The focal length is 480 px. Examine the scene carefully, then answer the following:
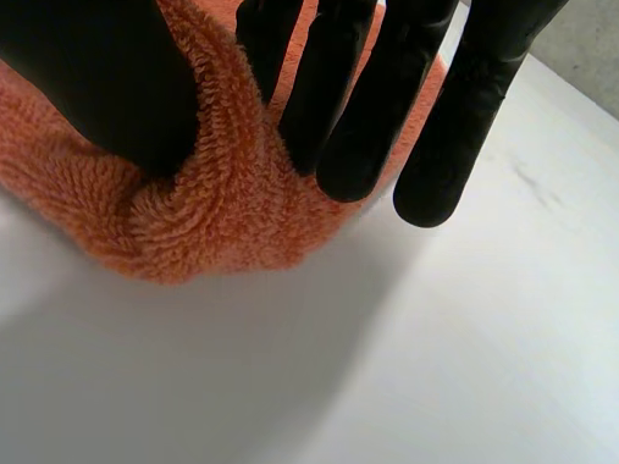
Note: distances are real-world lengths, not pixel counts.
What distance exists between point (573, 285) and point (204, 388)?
0.635 feet

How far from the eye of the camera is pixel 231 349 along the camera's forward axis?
0.130 metres

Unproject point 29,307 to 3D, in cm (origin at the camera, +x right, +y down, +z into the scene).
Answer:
(-6.7, 1.8, 11.2)

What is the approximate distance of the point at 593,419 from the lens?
0.182 metres

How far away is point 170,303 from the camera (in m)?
0.129

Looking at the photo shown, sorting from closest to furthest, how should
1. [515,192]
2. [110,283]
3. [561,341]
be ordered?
[110,283] → [561,341] → [515,192]

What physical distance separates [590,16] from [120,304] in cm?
64.2

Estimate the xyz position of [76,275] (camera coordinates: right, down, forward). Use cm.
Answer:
(-6.0, 1.1, 12.1)

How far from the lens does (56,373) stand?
10.7 cm

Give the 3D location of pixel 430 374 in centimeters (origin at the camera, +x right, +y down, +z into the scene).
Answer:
(3.9, 4.6, 15.9)

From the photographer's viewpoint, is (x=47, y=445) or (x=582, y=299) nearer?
(x=47, y=445)

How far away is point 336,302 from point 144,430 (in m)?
0.070

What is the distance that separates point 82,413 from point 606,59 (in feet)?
2.180

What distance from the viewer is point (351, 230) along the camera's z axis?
18.1cm

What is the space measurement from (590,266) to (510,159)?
0.081m

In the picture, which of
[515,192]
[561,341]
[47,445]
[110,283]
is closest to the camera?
[47,445]

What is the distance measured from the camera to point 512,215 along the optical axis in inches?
10.03

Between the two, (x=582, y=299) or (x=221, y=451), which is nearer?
(x=221, y=451)

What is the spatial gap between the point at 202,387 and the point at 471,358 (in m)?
0.098

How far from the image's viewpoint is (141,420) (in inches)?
4.30

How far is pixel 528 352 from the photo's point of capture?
189 mm

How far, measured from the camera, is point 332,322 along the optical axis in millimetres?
151
